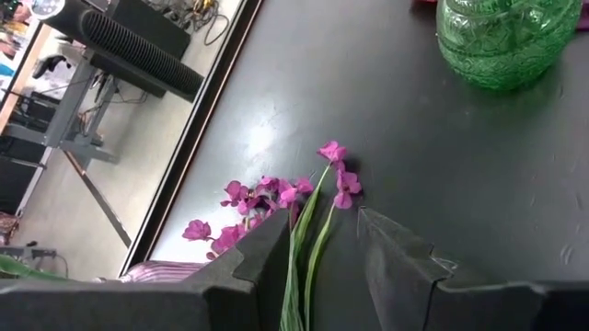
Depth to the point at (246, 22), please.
46 centimetres
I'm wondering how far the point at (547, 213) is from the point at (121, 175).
295 centimetres
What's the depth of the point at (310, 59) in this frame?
35 centimetres
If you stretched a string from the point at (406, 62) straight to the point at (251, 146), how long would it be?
20 centimetres
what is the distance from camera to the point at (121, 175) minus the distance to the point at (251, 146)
223 centimetres
